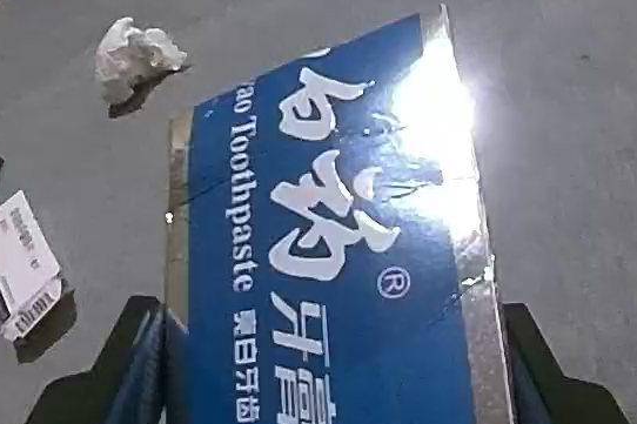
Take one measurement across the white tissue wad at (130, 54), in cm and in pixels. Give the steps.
True span: about 5.6 cm
Edges: (95, 76), (167, 33)
Span in pixels = sqrt((167 - 95)^2 + (76 - 33)^2) = 84 px
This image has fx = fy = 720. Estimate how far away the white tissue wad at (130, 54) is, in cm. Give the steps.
Depth = focal length * true span / span in pixels = 720 * 5.6 / 84 = 48.0 cm
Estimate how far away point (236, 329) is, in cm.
10.7
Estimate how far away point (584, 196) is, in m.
0.260
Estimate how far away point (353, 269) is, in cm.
10.5
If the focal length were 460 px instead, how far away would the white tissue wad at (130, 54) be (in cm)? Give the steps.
Depth = focal length * true span / span in pixels = 460 * 5.6 / 84 = 30.7 cm
